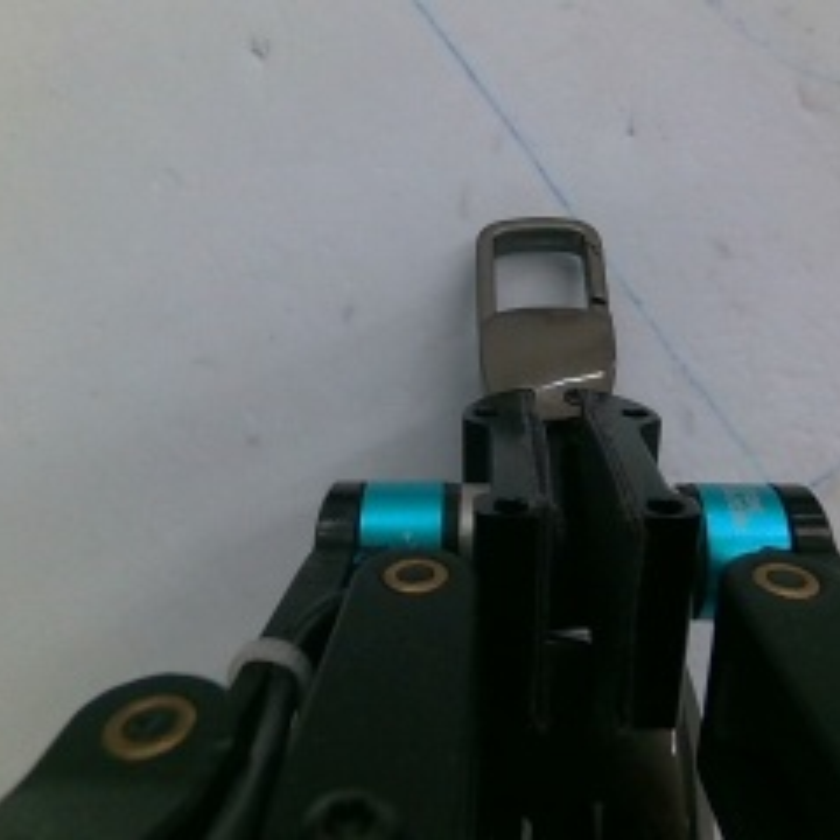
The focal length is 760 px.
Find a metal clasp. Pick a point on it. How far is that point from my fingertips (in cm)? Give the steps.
Where the fingertips would meet: pixel (544, 470), depth ≈ 11.4 cm
Metal clasp: pixel (544, 316), depth ≈ 10.2 cm
Forward = object depth − fingertip depth = 10.2 − 11.4 = -1.2 cm
Right of the fingertips ≈ -0.1 cm
Down from the fingertips ≈ -2.1 cm
Straight-line distance = √(forward² + right² + down²) = √((-1.2)² + (-0.1)² + (-2.1)²) = 2.4 cm
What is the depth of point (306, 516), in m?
0.123
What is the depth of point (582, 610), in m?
0.089
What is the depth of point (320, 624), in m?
0.074
